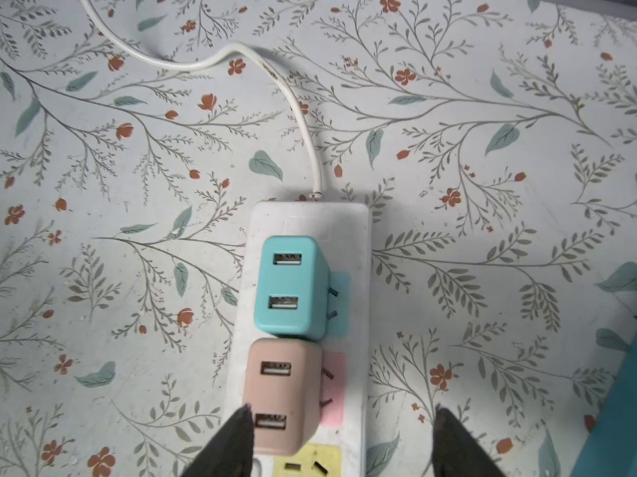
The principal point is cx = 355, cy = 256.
Query: What would the camera-frame (x right, y down, z forward) coordinates of the white power strip be, in millimetres, if you shifted the origin to the gripper's fingertips?
Result: (8, -17, 71)
